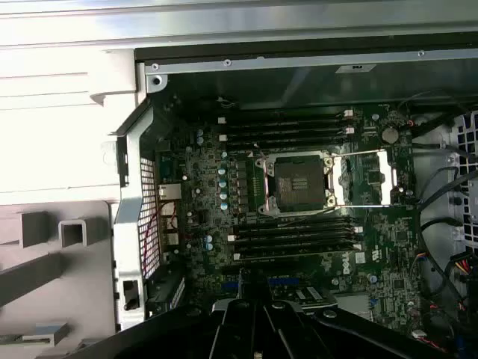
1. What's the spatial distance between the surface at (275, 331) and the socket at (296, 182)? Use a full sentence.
The direct distance between the surface at (275, 331) and the socket at (296, 182) works out to 0.266 meters.
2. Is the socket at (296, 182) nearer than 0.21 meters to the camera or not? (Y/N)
N
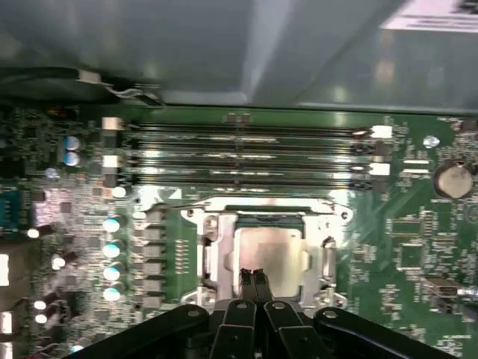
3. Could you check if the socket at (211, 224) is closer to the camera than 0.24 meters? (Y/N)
Y
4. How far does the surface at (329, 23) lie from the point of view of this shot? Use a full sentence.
From where the picture was taken, the surface at (329, 23) is about 0.075 meters away.
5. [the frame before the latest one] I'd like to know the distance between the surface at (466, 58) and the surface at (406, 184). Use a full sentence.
From the surface at (466, 58) to the surface at (406, 184) it is 0.183 meters.
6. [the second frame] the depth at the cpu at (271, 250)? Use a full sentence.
The picture puts the cpu at (271, 250) at a depth of 0.176 meters.
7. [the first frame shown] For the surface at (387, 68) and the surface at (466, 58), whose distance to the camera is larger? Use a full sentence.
Of the surface at (387, 68) and the surface at (466, 58), the camera is farther from the surface at (387, 68).
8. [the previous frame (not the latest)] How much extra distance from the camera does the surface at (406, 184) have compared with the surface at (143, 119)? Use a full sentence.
Along the optical axis, the surface at (406, 184) is offset behind the surface at (143, 119) by 0.144 meters.
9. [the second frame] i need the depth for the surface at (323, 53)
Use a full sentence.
The estimated depth of the surface at (323, 53) from the camera is 0.094 meters.
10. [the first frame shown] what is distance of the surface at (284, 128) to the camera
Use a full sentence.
From the look of it, the surface at (284, 128) is 0.358 meters from the camera.
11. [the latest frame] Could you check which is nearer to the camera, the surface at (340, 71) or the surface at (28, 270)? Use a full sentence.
Of the surface at (340, 71) and the surface at (28, 270), the shallower in depth is the surface at (340, 71).
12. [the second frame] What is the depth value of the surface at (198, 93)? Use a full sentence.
The distance between the lens and the surface at (198, 93) is 0.166 meters.
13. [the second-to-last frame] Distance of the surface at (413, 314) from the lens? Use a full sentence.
The camera is separated from the surface at (413, 314) by 0.361 meters.
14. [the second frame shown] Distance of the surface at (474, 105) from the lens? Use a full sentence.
The distance between the lens and the surface at (474, 105) is 0.162 meters.
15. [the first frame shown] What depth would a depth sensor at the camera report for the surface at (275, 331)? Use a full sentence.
The depth of the surface at (275, 331) is 0.103 meters.
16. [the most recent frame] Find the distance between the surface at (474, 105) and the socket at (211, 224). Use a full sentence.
The estimated distance from the socket at (211, 224) to the surface at (474, 105) is 0.162 meters.
